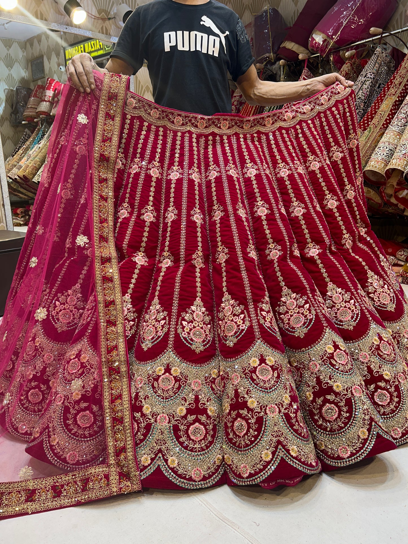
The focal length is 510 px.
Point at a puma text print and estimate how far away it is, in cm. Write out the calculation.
Pixel: (197, 39)
Edge pixels: (164, 41), (224, 38)
Size in the image = √((224 - 164)² + (41 - 38)²) = 60 px
Real size ≈ 23.0 cm
Depth = focal length × real size / size in the image = 510 × 23.0 / 60 = 195.5 cm
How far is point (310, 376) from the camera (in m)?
1.415
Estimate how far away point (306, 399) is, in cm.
141.3
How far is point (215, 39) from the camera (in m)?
1.970
